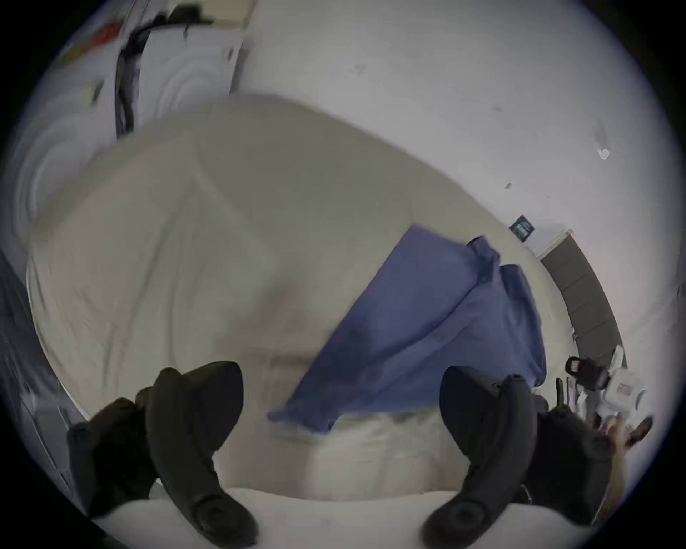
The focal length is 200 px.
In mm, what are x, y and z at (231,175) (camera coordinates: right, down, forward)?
(-198, -177, 295)

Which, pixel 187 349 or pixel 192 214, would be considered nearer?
pixel 187 349

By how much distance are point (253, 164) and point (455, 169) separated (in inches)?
38.66

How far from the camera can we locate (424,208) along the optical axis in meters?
0.491

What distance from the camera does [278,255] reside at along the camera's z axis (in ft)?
0.811

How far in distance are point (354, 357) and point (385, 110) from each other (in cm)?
103.9

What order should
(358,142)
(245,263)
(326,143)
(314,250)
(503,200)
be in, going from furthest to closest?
(503,200)
(358,142)
(326,143)
(314,250)
(245,263)

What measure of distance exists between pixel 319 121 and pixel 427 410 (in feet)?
3.113

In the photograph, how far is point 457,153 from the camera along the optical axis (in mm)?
797

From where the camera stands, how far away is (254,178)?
31.0 cm

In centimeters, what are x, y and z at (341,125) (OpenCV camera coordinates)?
(-0.9, -66.9, 74.3)

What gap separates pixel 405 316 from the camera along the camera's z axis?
0.265m

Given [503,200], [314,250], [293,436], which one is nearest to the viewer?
[293,436]

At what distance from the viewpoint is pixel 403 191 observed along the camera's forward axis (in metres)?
0.501

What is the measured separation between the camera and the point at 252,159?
34.2 centimetres

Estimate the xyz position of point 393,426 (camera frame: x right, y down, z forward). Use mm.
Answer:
(56, 170, 182)

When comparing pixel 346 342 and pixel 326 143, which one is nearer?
pixel 346 342

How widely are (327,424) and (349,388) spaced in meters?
0.044

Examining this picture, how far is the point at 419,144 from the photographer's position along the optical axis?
824 millimetres

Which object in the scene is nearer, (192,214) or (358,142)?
(192,214)

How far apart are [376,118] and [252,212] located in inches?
35.09

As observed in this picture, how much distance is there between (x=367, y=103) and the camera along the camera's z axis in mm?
735

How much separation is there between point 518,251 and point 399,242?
827 millimetres
